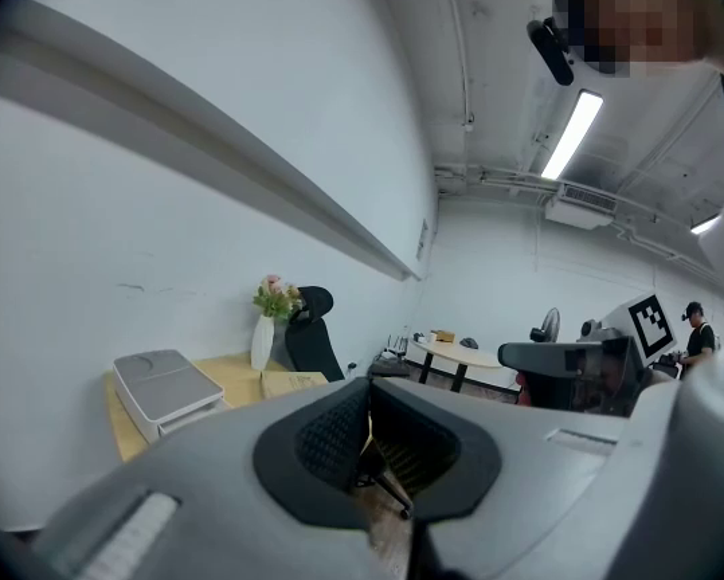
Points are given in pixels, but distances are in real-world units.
> How far do you reckon the point at column 375, row 293 is from the point at column 356, row 400? Use a full sentence.
The distance separating the point at column 375, row 293 and the point at column 356, row 400 is roughly 1.99 meters.
> For my depth test, please say which of the point at column 375, row 293 and the point at column 433, row 192 is the farther object. Use a full sentence.
Comparing the point at column 433, row 192 and the point at column 375, row 293, the more distant object is the point at column 433, row 192.
> I'd like the distance from the camera to the point at column 434, row 160. Use a full sentence.
The distance between the lens and the point at column 434, row 160 is 2.70 meters.
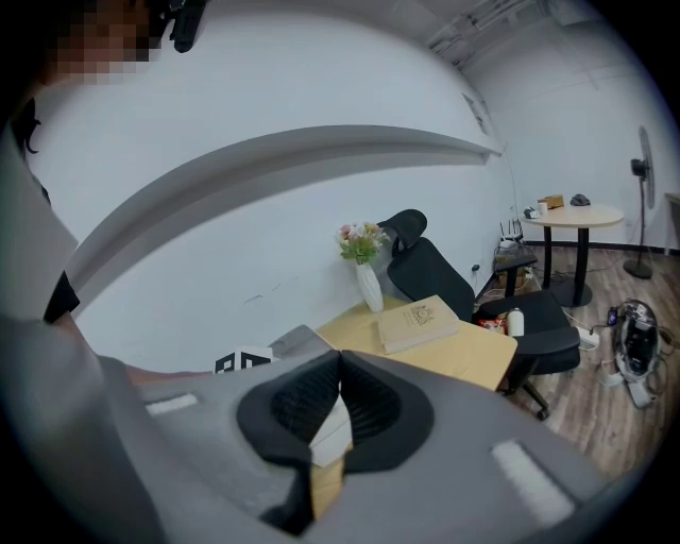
> How far do you reckon the point at column 358, row 334 is from the point at column 357, row 156? Use a full sentence.
The distance separating the point at column 358, row 334 and the point at column 357, row 156 is roughly 0.84 meters.
> For my depth test, please say which of the point at column 482, row 298 and the point at column 267, row 282 is the farther object. Use a full sentence.
Comparing the point at column 267, row 282 and the point at column 482, row 298, the more distant object is the point at column 482, row 298.
> I'd like the distance from the camera to the point at column 357, row 156. Use a full sentence.
The distance between the lens and the point at column 357, row 156 is 0.73 meters.
